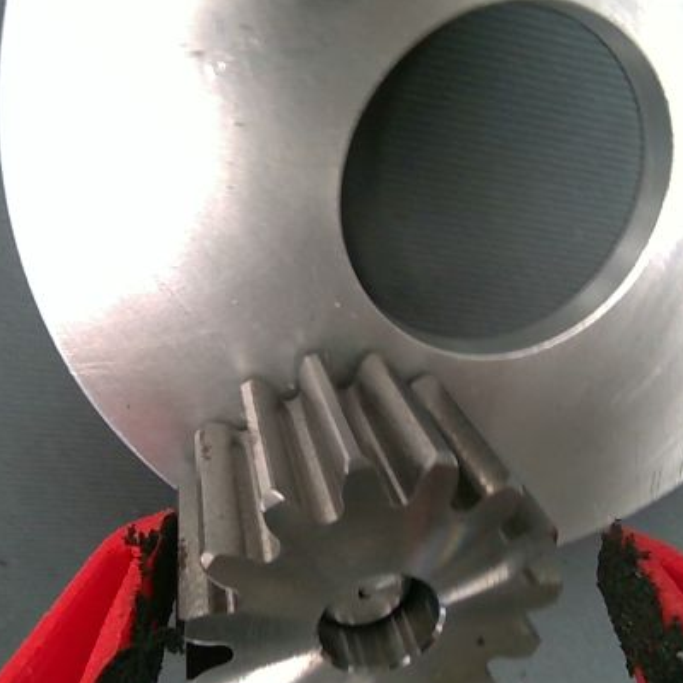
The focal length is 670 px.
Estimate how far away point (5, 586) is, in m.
0.116
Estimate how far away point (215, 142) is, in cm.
8.1
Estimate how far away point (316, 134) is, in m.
0.083
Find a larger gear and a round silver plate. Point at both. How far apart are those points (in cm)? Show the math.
Larger gear: at (364, 554), depth ≈ 7.8 cm
Round silver plate: at (181, 106), depth ≈ 7.8 cm
Difference across the image ≈ 5.7 cm
Depth difference = 7.8 - 7.8 = 0.0 cm
Total distance = √(difference across the image² + depth difference²) = √(5.7² + 0.0²) = 5.7 cm
